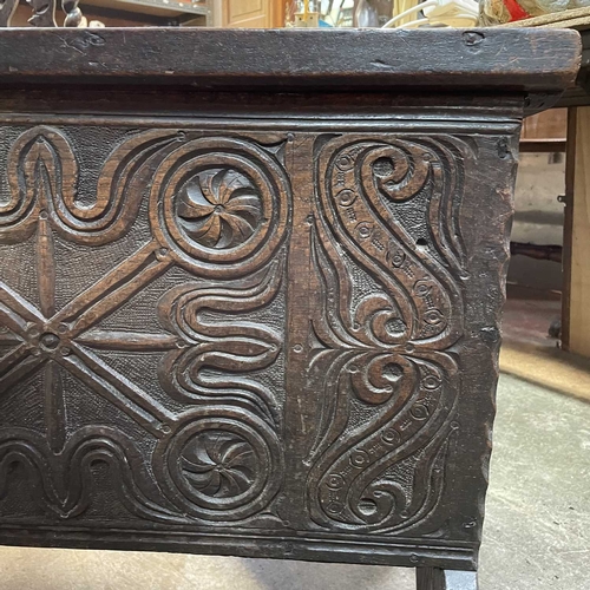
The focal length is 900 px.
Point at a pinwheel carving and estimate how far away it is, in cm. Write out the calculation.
Location: (220, 208)
Endpoints: (178, 202), (261, 215)
Size in the image = √((261 − 178)² + (215 − 202)²) = 84 px
Real size ≈ 6.8 cm
Depth = focal length × real size ÷ size in the image = 900 × 6.8 ÷ 84 = 72.9 cm
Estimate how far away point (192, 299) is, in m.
0.742
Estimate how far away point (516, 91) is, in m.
0.699
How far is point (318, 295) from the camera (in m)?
0.738
